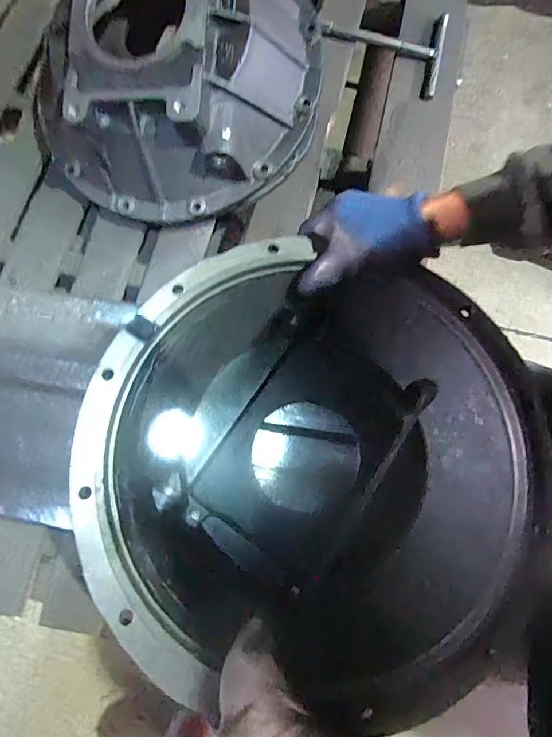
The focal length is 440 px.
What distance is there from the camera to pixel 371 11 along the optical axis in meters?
0.733

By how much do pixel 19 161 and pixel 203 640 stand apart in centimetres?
71.3

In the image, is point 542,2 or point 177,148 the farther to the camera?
point 542,2

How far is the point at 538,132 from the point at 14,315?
871 mm

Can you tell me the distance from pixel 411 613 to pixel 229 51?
61.3 cm

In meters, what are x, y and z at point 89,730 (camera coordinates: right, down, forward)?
(-0.222, 0.428, 0.549)

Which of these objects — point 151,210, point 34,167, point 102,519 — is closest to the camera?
point 102,519

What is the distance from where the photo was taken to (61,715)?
1.817ft

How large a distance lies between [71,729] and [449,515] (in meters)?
0.516

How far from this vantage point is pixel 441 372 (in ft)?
1.419

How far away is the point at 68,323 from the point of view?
52.7cm

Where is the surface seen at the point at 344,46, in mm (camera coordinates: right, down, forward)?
(115, -537, 699)

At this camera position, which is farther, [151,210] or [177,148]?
[151,210]

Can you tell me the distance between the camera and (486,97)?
2.427ft

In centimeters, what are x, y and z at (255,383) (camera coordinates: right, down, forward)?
(-2.2, 1.5, 47.6)

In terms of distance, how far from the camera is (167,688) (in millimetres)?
336

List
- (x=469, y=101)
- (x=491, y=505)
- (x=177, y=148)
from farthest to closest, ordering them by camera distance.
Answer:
(x=469, y=101), (x=177, y=148), (x=491, y=505)

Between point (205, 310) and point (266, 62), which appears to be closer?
point (205, 310)

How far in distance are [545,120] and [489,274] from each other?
320mm

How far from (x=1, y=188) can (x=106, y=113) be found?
0.290 m

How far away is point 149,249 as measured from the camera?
0.598 m

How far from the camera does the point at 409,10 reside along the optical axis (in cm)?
73.2

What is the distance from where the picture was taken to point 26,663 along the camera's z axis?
56.6 centimetres
